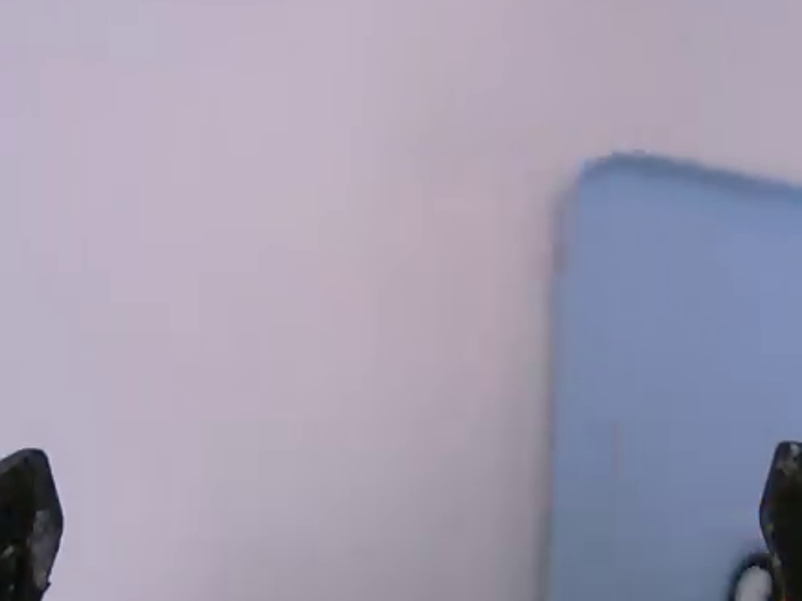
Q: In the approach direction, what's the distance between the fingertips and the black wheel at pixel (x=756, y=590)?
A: 92 mm
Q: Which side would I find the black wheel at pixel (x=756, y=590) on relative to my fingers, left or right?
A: right
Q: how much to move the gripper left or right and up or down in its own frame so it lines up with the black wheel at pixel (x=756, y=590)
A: 116 mm to the right, then 143 mm down
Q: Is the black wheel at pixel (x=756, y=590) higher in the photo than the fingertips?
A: no
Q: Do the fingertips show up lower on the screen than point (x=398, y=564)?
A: no
